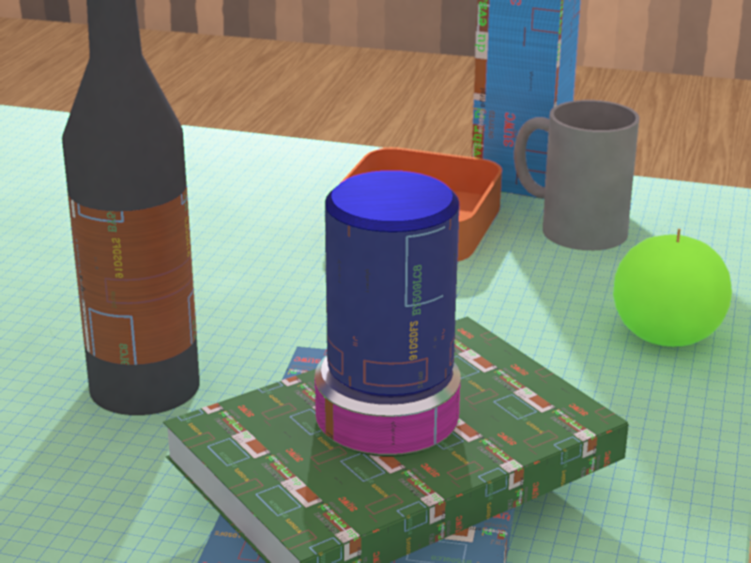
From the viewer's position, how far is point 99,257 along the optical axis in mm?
875

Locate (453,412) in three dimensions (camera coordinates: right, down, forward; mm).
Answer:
(45, 75, 801)

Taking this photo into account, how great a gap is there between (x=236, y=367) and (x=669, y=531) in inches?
12.93

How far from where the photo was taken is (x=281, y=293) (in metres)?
1.080

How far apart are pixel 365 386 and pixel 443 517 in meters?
0.084

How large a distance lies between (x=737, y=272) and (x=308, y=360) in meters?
0.384

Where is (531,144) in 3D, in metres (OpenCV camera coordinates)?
(0.137, -0.120, 1.217)

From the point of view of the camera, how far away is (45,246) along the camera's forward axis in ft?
3.776

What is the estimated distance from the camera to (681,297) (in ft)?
3.157

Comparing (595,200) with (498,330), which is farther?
(595,200)

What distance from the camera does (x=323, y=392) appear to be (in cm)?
79.3

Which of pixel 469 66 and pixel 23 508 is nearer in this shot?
pixel 23 508

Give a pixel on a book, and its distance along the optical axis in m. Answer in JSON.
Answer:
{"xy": [398, 497], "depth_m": 0.757}

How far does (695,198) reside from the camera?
1.240m

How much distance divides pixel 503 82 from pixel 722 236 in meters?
0.228

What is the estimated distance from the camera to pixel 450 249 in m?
0.753

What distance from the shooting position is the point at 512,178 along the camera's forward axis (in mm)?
1240

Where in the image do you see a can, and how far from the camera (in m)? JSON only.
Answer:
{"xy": [390, 282], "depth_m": 0.743}

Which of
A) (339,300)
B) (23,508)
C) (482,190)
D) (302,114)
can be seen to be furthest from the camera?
(302,114)
